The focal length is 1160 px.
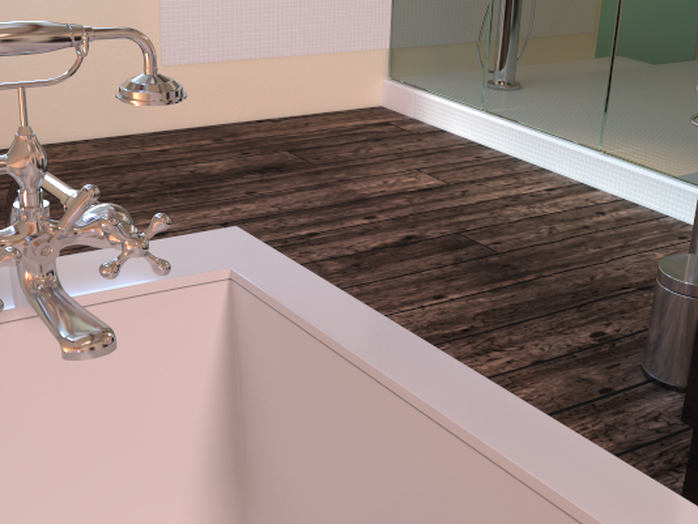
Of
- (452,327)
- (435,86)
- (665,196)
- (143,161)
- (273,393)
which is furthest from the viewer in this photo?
(435,86)

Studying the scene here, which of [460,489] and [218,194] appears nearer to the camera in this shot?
[460,489]

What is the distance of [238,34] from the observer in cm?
470

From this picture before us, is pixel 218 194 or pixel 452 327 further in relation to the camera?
pixel 218 194

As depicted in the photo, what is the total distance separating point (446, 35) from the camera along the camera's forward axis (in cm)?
476

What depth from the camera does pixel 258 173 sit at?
4.19 metres

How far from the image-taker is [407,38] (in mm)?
4995

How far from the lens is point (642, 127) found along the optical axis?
393cm

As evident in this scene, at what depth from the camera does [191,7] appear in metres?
4.55

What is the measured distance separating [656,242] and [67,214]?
8.98 ft

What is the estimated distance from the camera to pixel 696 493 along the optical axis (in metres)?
2.16

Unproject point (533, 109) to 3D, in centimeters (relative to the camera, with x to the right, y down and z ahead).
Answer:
(71, -59, 439)

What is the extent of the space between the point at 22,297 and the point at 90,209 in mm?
246

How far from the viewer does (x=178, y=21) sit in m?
4.54

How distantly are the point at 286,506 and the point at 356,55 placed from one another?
3739 millimetres

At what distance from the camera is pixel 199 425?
5.12 ft

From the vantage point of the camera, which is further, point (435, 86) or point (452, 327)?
point (435, 86)

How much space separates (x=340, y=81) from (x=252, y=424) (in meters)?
3.63

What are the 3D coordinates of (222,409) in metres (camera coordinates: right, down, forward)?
(-0.17, 0.20, 1.58)

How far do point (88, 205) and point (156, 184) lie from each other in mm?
2863

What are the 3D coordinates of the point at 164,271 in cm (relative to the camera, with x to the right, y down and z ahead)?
(-19, 1, 122)

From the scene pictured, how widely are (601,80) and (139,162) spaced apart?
5.53 ft

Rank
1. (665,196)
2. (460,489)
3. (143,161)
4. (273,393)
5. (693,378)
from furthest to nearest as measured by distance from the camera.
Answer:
(143,161), (665,196), (693,378), (273,393), (460,489)
